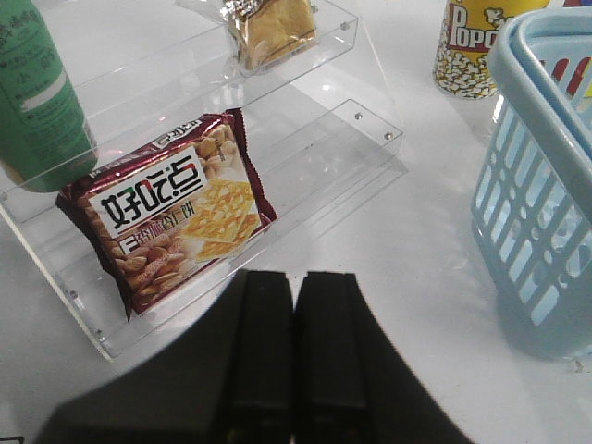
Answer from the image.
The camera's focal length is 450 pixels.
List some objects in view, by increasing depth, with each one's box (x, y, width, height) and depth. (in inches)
1. green cylindrical can: [0, 0, 96, 192]; 11.8 in
2. blue plastic basket: [472, 7, 120, 350]; 12.6 in
3. brown snack packet: [56, 109, 221, 208]; 12.9 in
4. clear snack bag: [176, 0, 139, 74]; 15.4 in
5. yellow popcorn container: [433, 0, 116, 99]; 19.5 in

